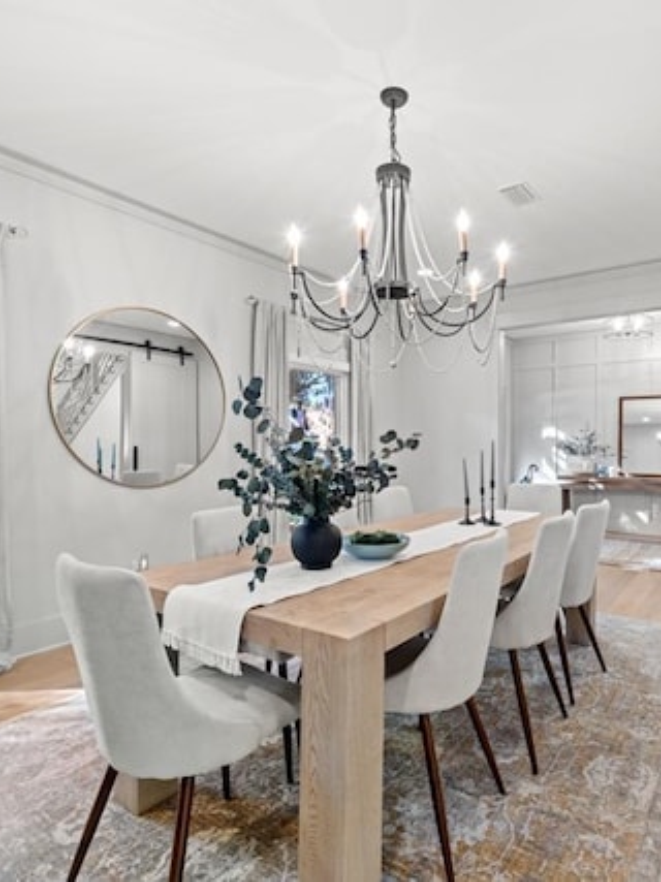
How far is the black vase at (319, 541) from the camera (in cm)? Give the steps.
Endpoints: (290, 543), (342, 543)
Physical size: about 19.1 cm
Size in the image = 342 - 290 = 52 px
Focal length: about 550 px
Depth = focal length * physical size / size in the image = 550 * 19.1 / 52 = 202.0 cm
